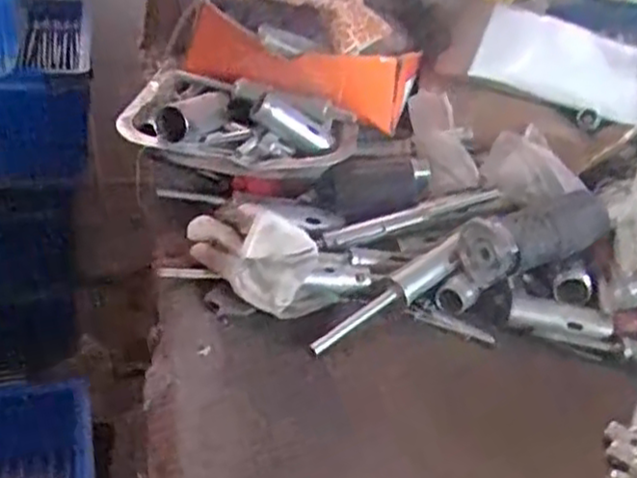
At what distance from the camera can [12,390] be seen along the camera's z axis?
643 mm

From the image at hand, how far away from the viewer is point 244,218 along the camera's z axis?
1.566 feet

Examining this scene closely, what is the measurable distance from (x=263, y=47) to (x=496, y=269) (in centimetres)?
25.2

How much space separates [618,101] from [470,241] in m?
0.24

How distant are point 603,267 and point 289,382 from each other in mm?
268

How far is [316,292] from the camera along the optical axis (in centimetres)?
48.4

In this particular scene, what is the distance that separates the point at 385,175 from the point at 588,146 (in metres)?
0.18

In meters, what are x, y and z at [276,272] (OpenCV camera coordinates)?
(-0.027, 0.021, 0.459)

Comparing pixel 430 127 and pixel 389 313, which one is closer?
pixel 389 313

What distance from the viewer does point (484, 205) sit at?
22.04 inches

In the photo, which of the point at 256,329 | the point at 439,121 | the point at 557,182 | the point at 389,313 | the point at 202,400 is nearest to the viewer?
the point at 202,400

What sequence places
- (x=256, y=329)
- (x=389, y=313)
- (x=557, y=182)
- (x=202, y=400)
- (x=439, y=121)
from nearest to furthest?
(x=202, y=400), (x=256, y=329), (x=389, y=313), (x=557, y=182), (x=439, y=121)

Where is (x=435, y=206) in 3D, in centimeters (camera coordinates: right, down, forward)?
(8.8, -2.5, 56.2)

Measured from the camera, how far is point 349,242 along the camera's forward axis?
0.54 metres

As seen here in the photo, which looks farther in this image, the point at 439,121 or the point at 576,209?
the point at 439,121

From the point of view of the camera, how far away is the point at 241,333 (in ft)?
1.48

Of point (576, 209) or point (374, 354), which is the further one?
point (576, 209)

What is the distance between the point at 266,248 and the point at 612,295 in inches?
9.48

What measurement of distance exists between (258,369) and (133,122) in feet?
0.80

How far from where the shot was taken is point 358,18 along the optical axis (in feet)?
1.93

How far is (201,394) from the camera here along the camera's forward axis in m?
0.41

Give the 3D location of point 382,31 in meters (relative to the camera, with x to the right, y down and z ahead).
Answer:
(0.053, -0.175, 0.616)

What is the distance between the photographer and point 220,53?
691mm
